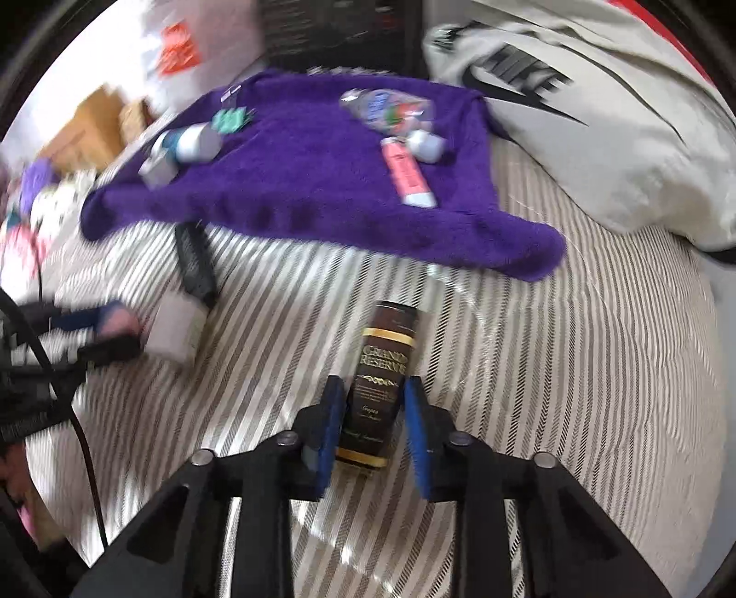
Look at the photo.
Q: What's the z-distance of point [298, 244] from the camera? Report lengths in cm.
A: 16.3 cm.
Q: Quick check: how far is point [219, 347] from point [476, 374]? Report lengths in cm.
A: 13.3 cm.
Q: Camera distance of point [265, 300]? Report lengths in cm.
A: 14.7 cm.
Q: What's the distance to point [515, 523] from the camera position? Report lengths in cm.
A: 9.5 cm.
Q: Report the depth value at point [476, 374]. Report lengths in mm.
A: 130 mm.
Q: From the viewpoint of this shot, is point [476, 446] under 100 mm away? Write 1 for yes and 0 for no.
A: 1
